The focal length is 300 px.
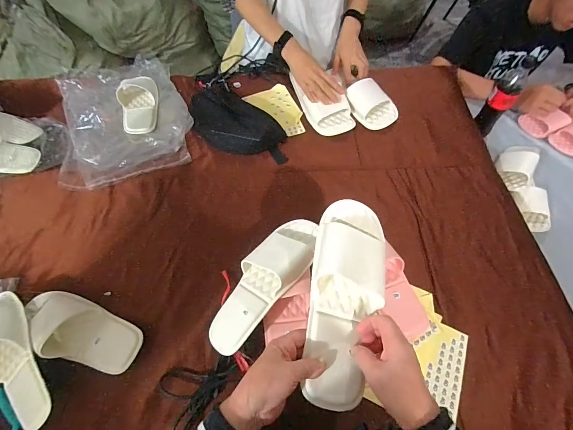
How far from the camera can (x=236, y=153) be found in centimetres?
73.0

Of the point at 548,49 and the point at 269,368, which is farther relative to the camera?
the point at 548,49

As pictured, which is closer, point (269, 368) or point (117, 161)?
point (269, 368)

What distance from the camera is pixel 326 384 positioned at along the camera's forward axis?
37.1 centimetres

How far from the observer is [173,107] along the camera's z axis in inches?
29.41

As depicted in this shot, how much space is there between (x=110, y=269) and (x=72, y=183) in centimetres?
22.9

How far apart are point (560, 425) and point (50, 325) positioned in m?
0.840

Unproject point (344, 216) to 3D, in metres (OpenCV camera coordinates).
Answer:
(0.087, 0.003, 0.444)

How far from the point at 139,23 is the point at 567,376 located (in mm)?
2108

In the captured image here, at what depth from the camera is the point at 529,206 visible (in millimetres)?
751

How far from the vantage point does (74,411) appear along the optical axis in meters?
0.478

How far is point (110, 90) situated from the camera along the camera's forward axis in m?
0.826

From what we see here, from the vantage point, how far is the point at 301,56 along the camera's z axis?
29.76 inches

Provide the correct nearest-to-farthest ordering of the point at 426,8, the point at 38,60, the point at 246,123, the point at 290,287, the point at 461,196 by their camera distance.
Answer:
the point at 290,287, the point at 461,196, the point at 246,123, the point at 38,60, the point at 426,8

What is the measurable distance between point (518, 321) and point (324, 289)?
15.77 inches

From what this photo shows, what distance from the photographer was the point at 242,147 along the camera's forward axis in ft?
2.400

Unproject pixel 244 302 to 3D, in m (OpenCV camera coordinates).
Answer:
(-0.075, 0.155, 0.523)

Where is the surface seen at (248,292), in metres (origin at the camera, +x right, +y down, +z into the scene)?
(-0.068, 0.140, 0.534)

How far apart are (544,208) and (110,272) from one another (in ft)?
3.329

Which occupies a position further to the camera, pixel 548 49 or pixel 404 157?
pixel 548 49

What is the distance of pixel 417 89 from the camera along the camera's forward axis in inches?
33.35

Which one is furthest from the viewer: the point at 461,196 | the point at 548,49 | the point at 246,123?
the point at 548,49

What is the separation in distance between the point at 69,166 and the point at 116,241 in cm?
21.0
